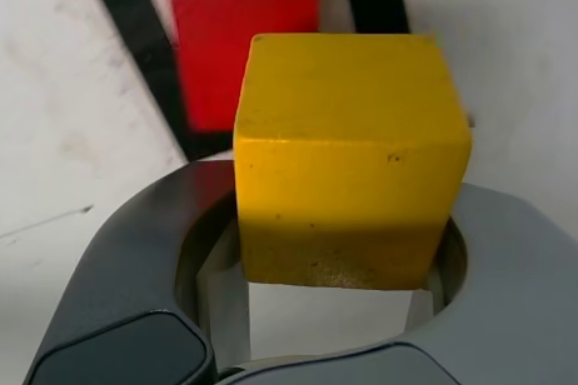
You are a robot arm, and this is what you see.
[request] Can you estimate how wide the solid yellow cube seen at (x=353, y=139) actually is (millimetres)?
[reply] 38 mm.
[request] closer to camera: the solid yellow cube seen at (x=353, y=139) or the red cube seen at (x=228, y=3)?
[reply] The solid yellow cube.
